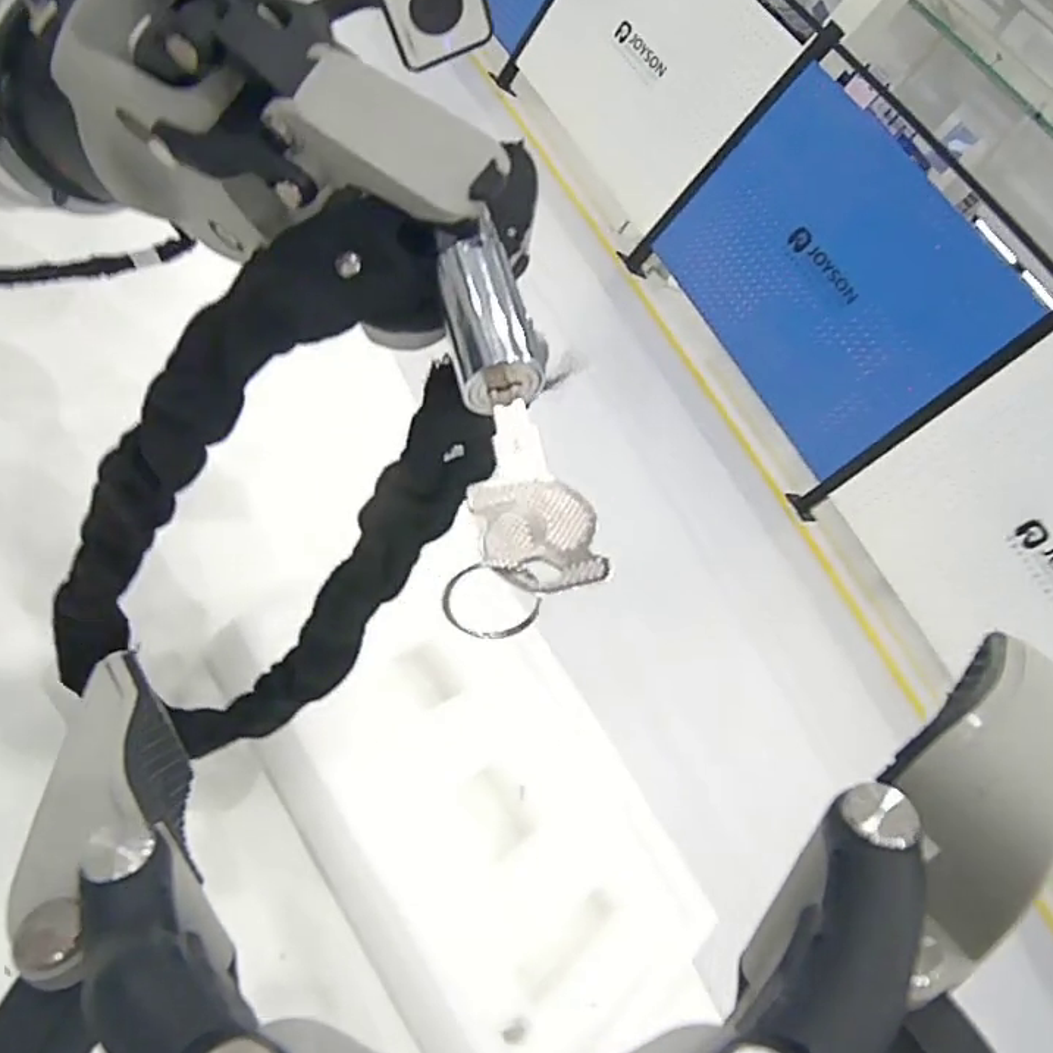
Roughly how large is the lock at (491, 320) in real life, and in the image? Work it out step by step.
Physical span ≈ 4.1 cm
Edges: (467, 234), (514, 402)
Span in the image = √((514 - 467)² + (402 - 234)²) = 174 px
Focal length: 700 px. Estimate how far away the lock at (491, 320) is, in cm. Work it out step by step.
Depth = focal length · physical span / span in the image = 700 · 4.1 / 174 = 16.5 cm
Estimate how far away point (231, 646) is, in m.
0.381
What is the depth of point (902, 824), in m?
0.075
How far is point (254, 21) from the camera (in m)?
0.150
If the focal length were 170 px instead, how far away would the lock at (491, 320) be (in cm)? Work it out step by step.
Depth = focal length · physical span / span in the image = 170 · 4.1 / 174 = 4.0 cm
